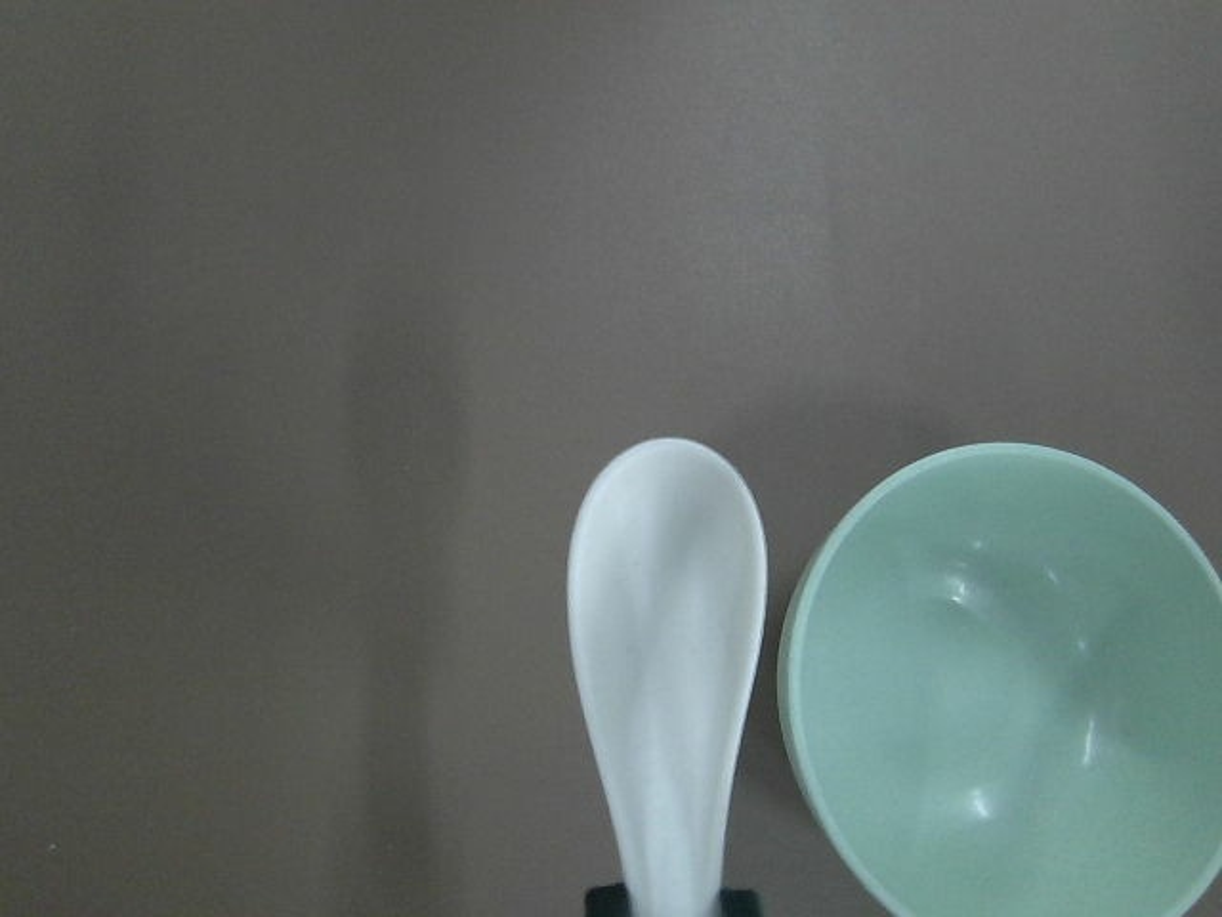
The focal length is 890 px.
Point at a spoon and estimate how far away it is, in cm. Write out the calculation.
Pixel: (669, 568)
Edges: (577, 678), (753, 678)
Apparent size = 753 − 577 = 176 px
Real size ≈ 3.4 cm
Distance from the camera = focal length × real size / apparent size = 890 × 3.4 / 176 = 17.2 cm
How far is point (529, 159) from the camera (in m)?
0.30
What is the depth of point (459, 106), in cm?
30.3
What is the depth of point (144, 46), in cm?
29.2
